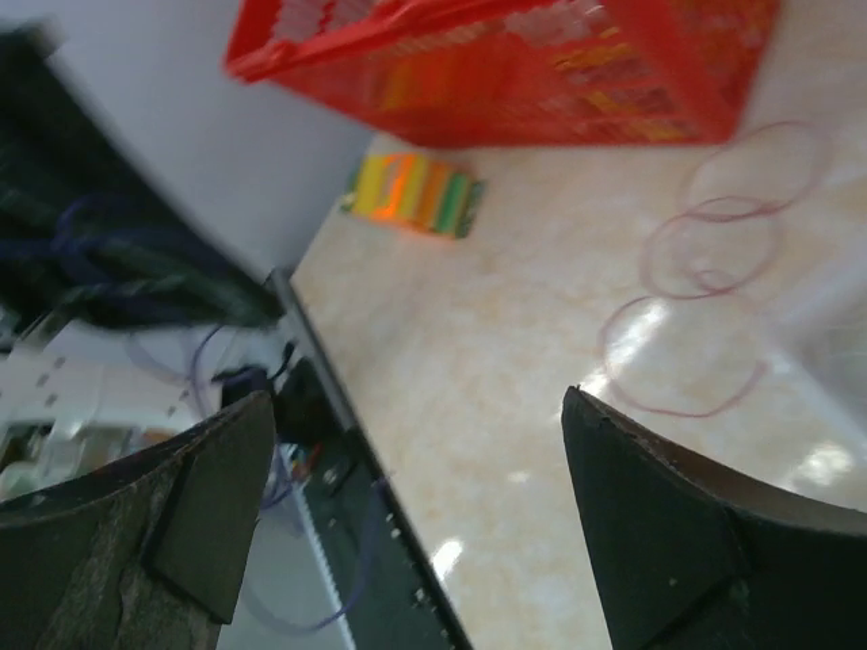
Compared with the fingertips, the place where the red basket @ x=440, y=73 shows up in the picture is higher.
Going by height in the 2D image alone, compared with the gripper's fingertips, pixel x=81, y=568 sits lower.
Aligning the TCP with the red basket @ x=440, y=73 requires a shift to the right.
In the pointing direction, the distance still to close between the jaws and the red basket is 326 mm.
